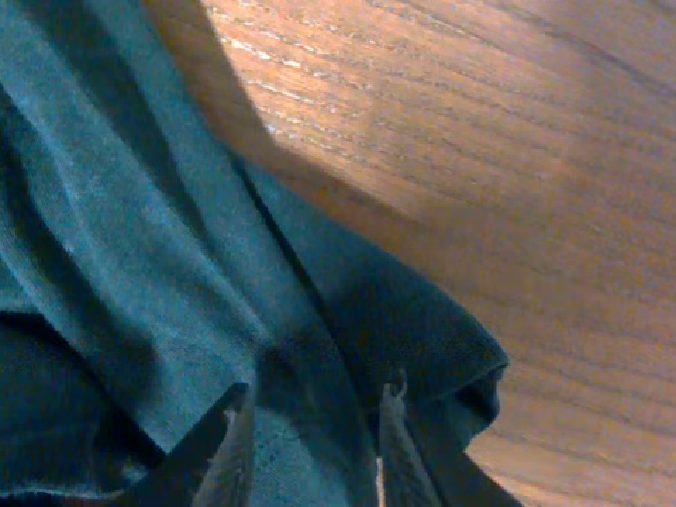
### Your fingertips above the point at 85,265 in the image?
No.

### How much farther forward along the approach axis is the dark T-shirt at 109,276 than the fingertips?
Around 1.4 centimetres.

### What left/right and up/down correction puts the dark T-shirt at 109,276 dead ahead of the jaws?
Left: 4.4 centimetres; up: 2.6 centimetres.

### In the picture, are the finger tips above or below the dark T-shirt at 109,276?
Below.

